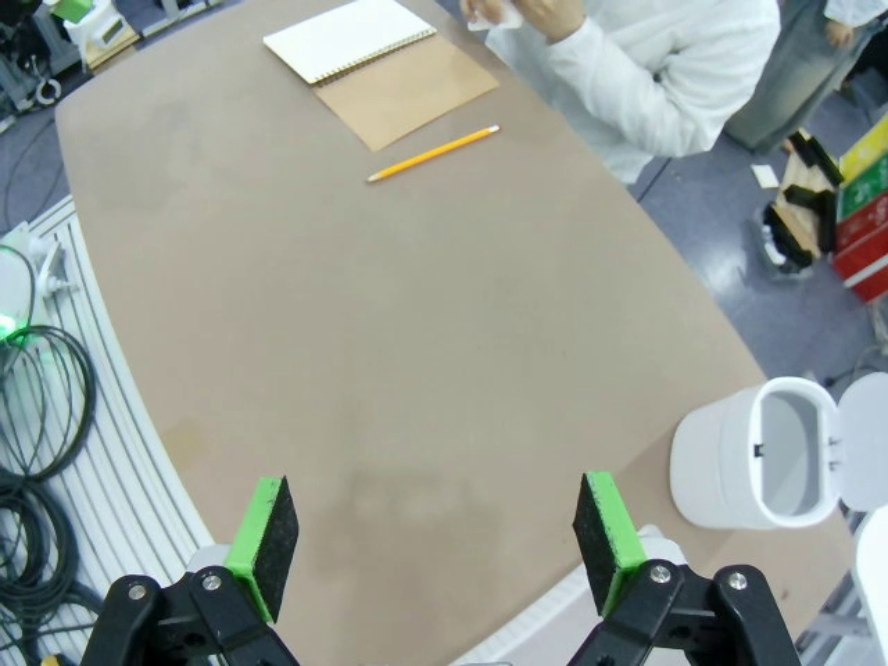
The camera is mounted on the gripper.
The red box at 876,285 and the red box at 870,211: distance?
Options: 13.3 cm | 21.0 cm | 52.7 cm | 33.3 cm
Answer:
33.3 cm
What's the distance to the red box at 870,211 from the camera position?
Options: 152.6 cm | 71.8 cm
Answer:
152.6 cm
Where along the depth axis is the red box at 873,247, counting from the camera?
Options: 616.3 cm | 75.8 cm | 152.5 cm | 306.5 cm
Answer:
152.5 cm
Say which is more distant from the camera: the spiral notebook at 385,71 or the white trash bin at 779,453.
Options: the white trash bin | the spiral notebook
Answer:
the spiral notebook
